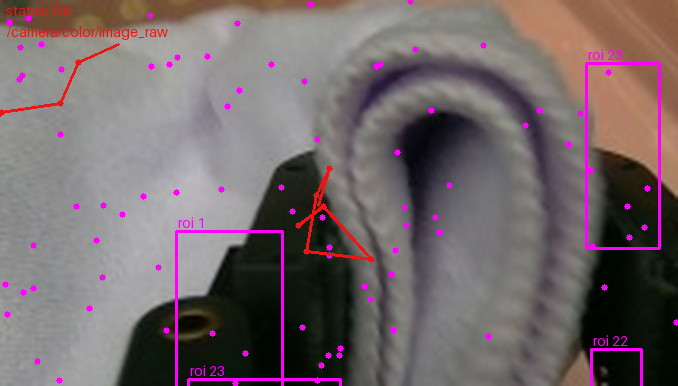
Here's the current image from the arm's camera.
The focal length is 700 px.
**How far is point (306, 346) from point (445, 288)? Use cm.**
1.8

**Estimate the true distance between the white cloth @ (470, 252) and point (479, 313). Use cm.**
0.7

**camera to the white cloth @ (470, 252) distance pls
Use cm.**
7.8

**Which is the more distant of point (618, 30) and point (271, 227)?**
point (618, 30)

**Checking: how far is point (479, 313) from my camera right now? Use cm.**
7.7

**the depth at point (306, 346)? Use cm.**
7.1

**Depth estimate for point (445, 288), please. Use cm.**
8.0

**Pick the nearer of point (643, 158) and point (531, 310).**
point (531, 310)

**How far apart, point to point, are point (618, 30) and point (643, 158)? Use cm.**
5.4

